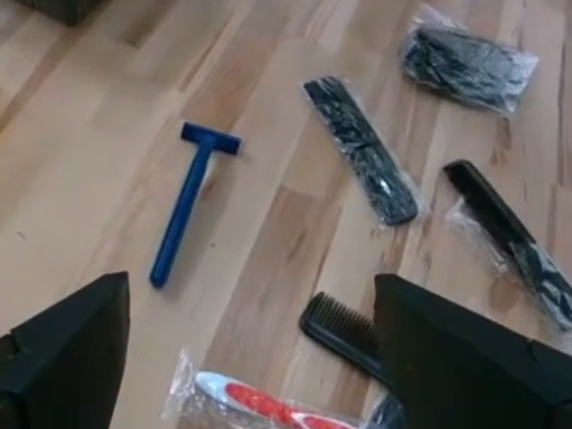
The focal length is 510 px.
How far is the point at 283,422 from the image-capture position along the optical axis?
25.7 cm

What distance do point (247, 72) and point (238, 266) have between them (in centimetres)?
16.0

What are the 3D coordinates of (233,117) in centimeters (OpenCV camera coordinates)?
(-3.8, -6.8, 35.5)

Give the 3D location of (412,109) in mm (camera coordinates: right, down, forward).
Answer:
(93, -79, 399)

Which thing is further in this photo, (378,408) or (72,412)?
(378,408)

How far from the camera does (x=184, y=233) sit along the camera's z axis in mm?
295

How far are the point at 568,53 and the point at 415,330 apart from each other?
471 millimetres

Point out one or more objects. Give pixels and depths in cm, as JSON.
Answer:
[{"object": "blue razor", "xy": [185, 204], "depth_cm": 30.0}, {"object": "wrapped toothbrush", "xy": [283, 415], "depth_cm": 25.8}]

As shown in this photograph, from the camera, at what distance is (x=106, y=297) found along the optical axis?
88 mm

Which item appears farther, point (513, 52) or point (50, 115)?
point (513, 52)

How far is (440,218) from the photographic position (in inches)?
13.85

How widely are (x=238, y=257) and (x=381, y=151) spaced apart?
0.132 m

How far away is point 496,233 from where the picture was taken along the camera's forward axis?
1.157 ft

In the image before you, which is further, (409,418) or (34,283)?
(34,283)

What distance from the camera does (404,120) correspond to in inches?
15.40

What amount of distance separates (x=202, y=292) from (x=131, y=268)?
44 millimetres

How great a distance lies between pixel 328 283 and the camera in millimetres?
308

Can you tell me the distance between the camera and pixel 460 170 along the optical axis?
371mm
